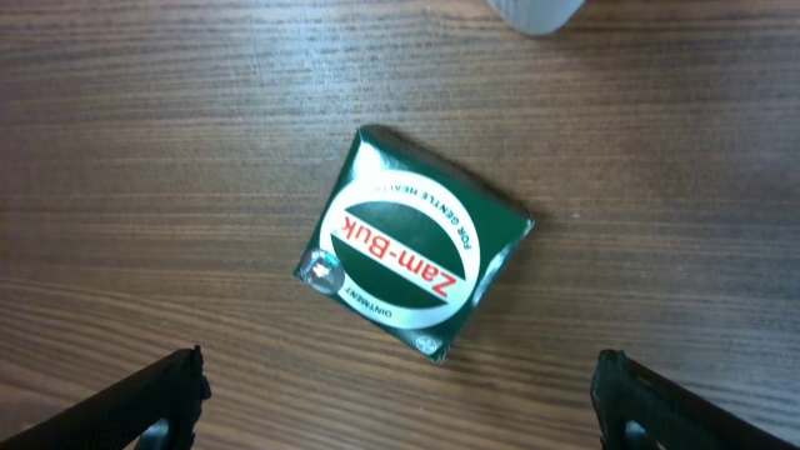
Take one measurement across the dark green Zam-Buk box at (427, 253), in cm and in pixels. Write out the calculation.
Actual size: about 6.1 cm
Opposite edges: (331, 195), (486, 289)
Apparent size = sqrt((486 - 331)^2 + (289 - 195)^2) = 181 px
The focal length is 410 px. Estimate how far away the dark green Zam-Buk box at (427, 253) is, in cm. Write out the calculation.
Distance from the camera = focal length * actual size / apparent size = 410 * 6.1 / 181 = 13.8 cm
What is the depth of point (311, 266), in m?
0.148
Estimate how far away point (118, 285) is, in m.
0.207
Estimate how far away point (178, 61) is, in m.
0.167
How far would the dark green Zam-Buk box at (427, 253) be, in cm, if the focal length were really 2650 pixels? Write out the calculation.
Distance from the camera = focal length * actual size / apparent size = 2650 * 6.1 / 181 = 89.3 cm
